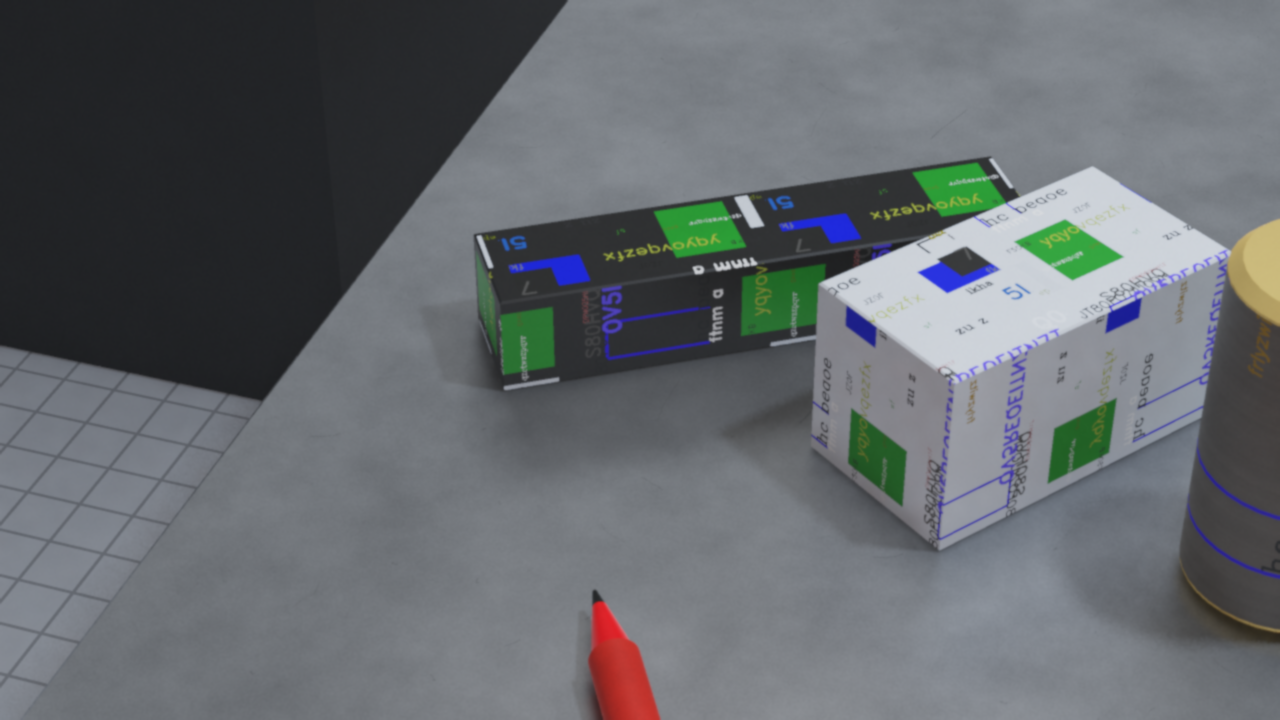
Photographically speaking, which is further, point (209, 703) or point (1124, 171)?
point (1124, 171)

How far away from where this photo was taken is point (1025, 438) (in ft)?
2.60

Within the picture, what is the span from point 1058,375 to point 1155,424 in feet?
0.22

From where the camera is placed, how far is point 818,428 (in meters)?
0.83

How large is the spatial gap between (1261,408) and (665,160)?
1.122 ft

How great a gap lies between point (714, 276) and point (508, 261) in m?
0.07

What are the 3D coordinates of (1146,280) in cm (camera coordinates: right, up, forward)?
(16.8, 2.6, 79.9)

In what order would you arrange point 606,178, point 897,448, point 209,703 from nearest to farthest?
point 209,703, point 897,448, point 606,178

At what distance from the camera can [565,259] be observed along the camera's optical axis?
0.87m

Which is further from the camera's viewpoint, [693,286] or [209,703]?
[693,286]

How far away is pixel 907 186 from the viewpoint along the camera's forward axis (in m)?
0.90

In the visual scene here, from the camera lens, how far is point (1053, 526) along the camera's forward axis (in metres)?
0.81

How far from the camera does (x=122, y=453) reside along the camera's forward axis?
188.6 centimetres

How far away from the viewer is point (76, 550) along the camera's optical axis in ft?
5.88

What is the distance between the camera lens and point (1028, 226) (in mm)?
825

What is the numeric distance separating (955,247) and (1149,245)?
0.216 feet

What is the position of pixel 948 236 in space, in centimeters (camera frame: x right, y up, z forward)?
(10.5, 4.2, 82.0)

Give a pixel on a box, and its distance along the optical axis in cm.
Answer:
[702, 269], 86.1 cm
